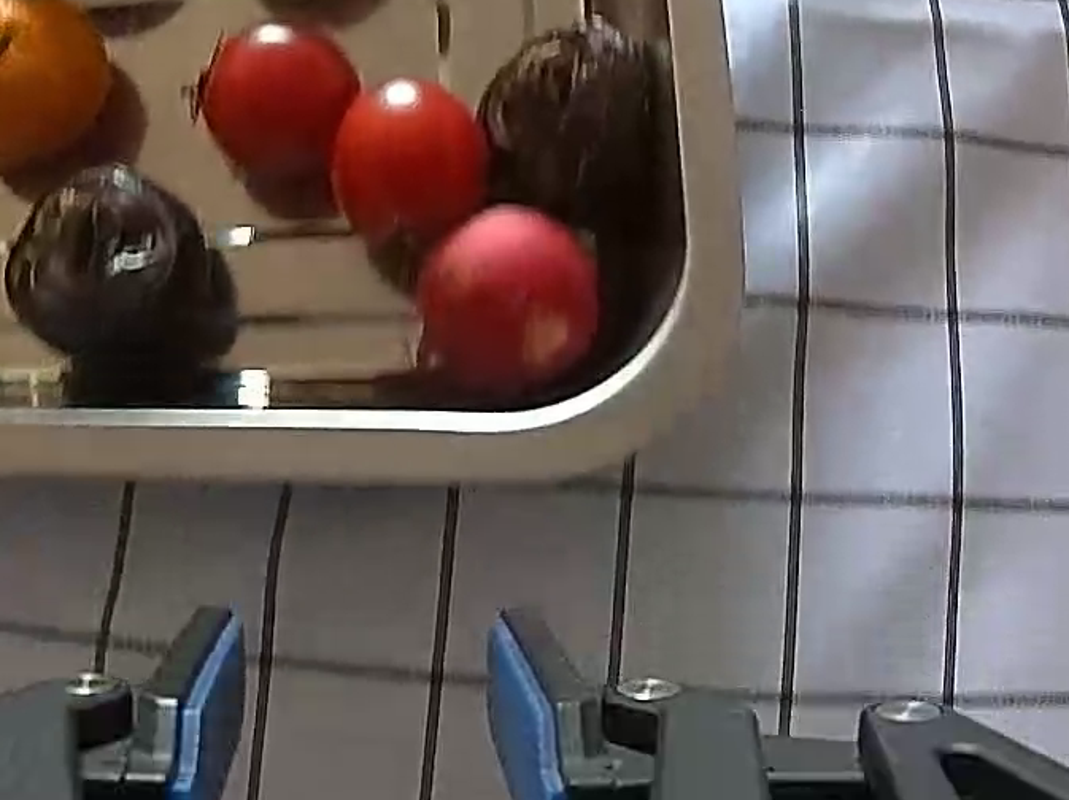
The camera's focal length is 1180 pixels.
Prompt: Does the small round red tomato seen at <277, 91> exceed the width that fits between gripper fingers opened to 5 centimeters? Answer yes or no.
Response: No.

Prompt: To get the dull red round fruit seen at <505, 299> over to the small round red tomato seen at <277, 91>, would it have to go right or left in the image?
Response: left

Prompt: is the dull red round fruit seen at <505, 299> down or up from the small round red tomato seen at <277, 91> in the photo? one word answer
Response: down

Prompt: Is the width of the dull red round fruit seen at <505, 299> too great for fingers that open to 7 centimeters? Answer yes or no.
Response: No.

